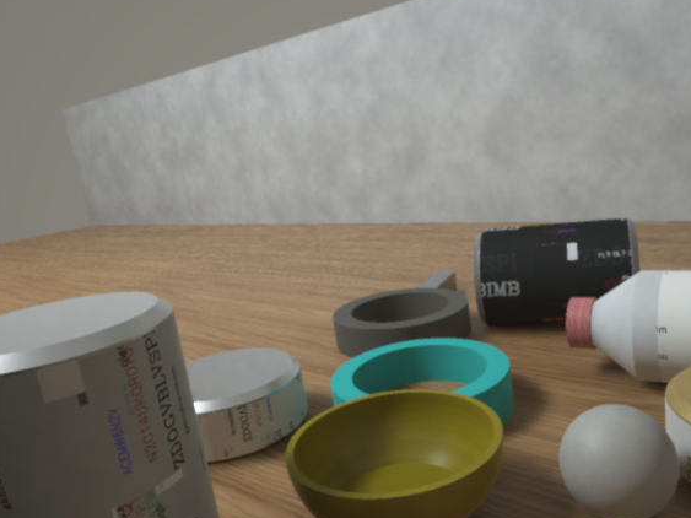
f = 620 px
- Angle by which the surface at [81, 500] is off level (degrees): 90
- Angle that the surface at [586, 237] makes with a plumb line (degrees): 55
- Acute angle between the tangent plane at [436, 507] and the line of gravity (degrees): 11
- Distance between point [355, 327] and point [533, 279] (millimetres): 128
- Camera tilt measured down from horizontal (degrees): 11
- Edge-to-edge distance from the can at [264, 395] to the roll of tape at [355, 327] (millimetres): 68
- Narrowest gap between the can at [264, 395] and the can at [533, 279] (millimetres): 142
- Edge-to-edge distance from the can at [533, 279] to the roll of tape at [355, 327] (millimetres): 9
